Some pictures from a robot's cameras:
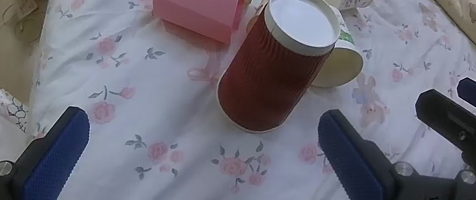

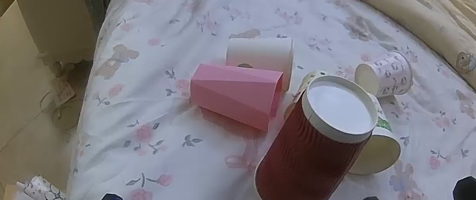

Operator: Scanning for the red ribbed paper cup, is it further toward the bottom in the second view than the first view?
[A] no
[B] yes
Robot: B
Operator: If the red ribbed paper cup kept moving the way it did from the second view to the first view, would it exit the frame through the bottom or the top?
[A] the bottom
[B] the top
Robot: B
